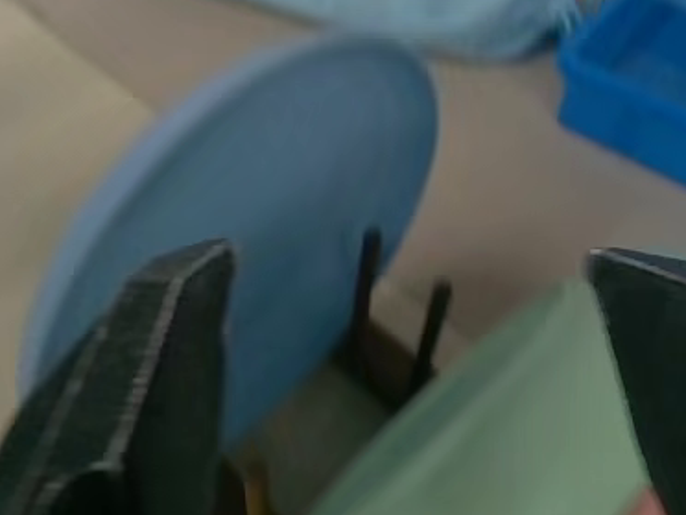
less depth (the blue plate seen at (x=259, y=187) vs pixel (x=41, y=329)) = Pixel (x=41, y=329)
